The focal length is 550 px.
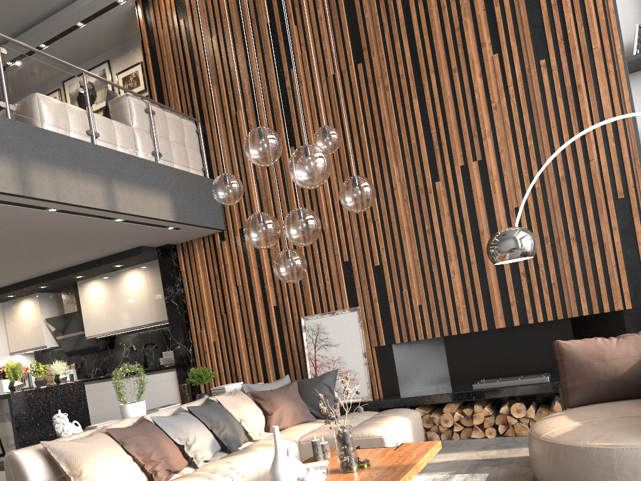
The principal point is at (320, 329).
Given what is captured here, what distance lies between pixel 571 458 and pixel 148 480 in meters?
2.74

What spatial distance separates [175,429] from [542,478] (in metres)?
2.65

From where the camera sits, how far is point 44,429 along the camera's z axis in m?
5.79

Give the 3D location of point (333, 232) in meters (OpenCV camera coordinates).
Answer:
(0.14, -1.05, 5.92)

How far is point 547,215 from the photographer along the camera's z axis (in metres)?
5.00

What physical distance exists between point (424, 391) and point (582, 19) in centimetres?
370

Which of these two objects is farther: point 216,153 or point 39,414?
point 216,153

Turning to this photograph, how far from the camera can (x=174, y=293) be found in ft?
22.3

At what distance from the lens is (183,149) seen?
6194 millimetres

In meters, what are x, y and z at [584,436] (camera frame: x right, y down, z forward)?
(1.52, 0.61, 3.16)

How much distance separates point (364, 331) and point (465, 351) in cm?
110

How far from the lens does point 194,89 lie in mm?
6630

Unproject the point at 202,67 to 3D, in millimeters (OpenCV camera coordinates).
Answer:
(-1406, -3118, 6529)

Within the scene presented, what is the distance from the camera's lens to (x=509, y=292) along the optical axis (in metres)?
5.15

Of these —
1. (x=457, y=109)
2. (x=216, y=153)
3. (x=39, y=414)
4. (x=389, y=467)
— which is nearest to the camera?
(x=389, y=467)

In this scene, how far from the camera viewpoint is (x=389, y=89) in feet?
18.2

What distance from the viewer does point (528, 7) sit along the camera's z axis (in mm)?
4964

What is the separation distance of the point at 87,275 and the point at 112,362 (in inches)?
55.0

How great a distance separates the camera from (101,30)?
7370 millimetres

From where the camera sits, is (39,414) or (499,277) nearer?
(499,277)

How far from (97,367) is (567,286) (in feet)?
21.7

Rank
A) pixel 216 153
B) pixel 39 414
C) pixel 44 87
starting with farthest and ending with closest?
pixel 216 153
pixel 39 414
pixel 44 87

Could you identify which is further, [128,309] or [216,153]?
[128,309]
